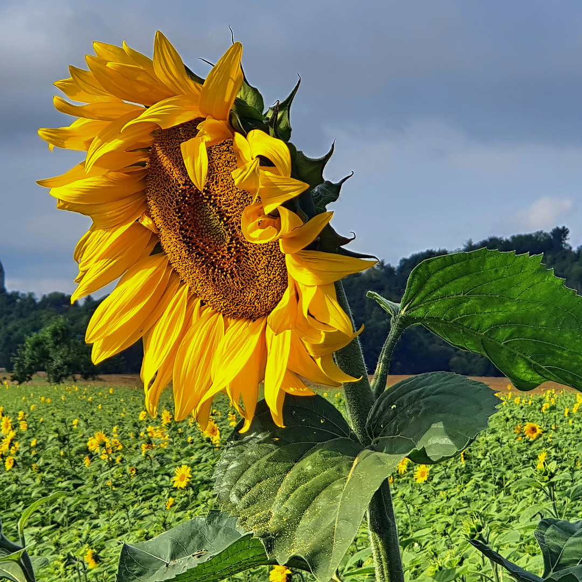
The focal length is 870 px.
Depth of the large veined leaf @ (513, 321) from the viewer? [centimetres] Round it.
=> 49
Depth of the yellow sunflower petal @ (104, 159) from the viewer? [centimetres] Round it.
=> 54
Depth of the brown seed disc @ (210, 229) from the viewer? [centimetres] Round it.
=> 52
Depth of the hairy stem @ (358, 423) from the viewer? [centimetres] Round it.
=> 49
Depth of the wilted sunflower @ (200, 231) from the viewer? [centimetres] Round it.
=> 53
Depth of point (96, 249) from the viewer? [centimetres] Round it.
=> 58
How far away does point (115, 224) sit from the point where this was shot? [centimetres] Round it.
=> 58
